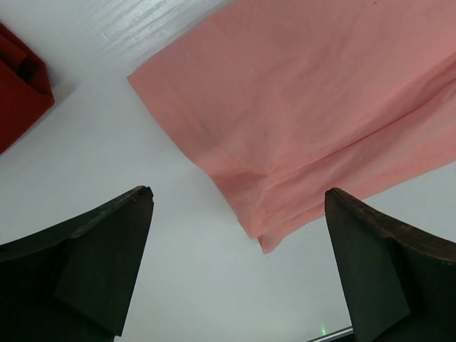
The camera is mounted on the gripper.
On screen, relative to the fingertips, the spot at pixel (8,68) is higher.
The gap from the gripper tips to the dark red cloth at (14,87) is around 145 millimetres.
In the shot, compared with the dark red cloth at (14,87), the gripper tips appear lower.
